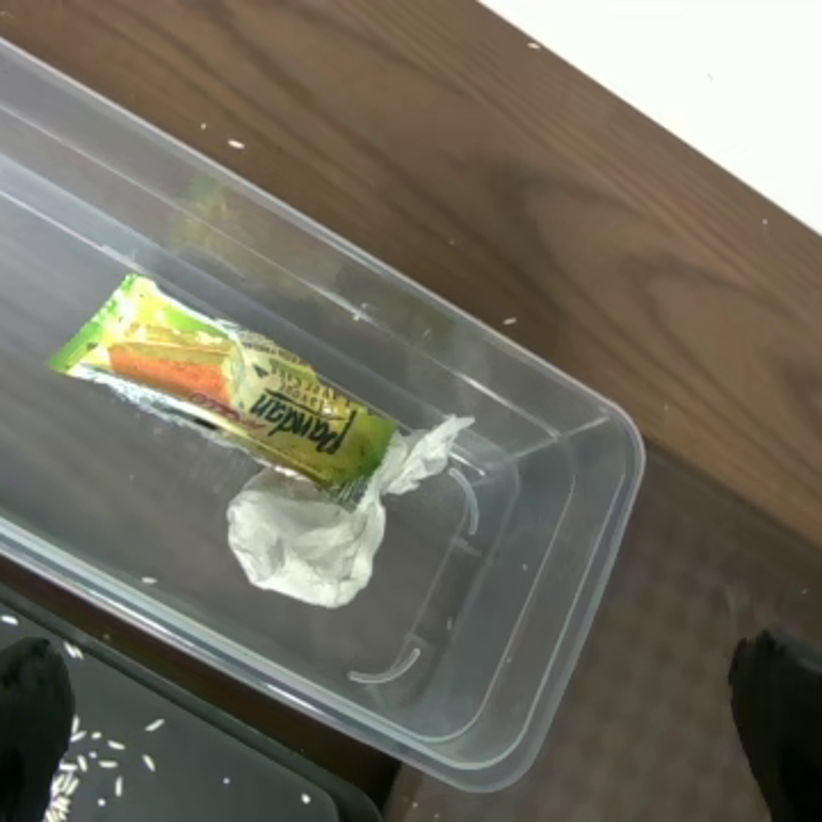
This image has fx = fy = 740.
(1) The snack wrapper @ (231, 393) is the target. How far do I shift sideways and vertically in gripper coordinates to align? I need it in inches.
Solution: 2.6 left, then 2.0 down
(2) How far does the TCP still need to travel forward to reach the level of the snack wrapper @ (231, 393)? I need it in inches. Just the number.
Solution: 7.8
